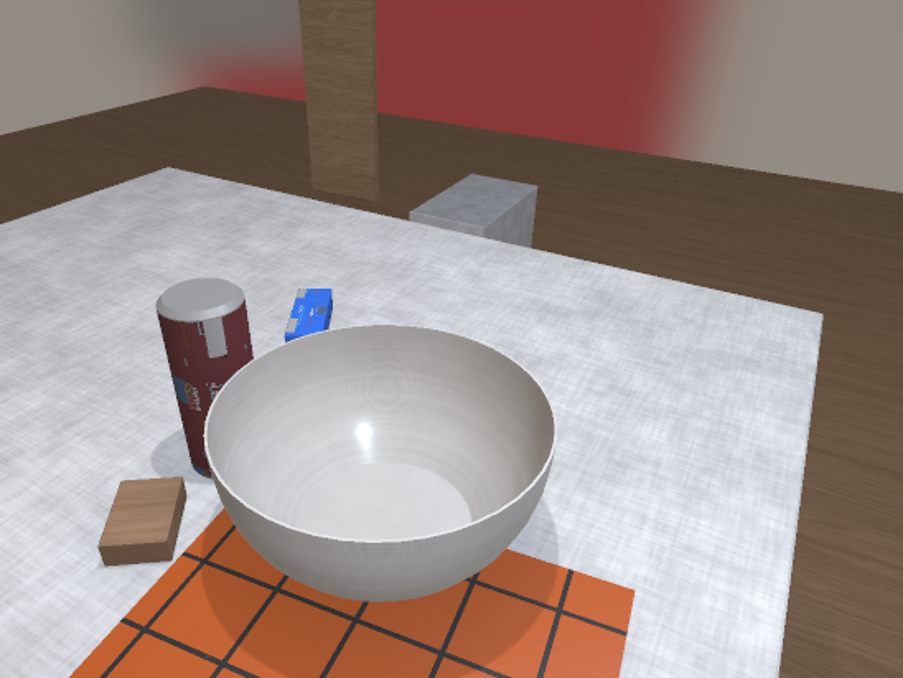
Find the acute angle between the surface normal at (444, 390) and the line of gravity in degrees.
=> 69 degrees
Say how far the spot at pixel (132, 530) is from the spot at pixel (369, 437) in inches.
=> 6.5 inches
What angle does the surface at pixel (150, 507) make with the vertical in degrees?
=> 90 degrees
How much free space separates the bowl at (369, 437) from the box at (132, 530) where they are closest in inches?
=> 1.9 inches
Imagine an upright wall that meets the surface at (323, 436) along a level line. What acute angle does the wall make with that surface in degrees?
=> 39 degrees
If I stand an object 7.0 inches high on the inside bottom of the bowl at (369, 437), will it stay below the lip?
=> No
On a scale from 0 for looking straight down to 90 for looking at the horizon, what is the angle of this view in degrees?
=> 59 degrees
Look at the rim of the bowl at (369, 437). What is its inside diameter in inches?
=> 7.7 inches
